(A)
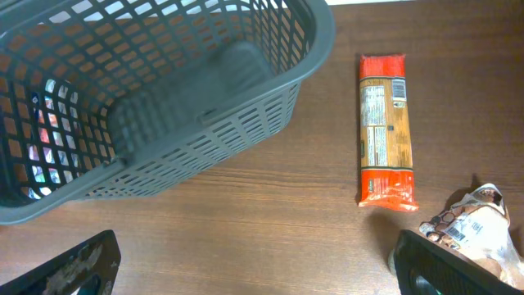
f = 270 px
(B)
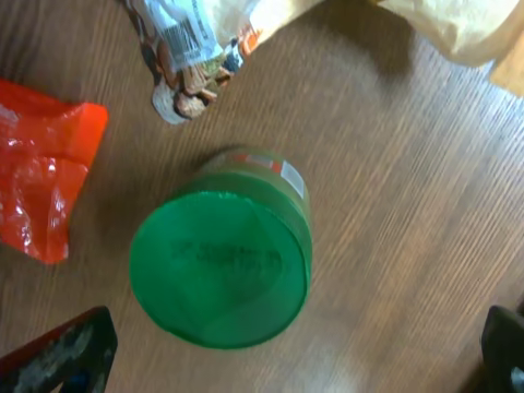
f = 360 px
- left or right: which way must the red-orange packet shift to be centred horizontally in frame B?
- right
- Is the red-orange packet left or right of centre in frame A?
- right
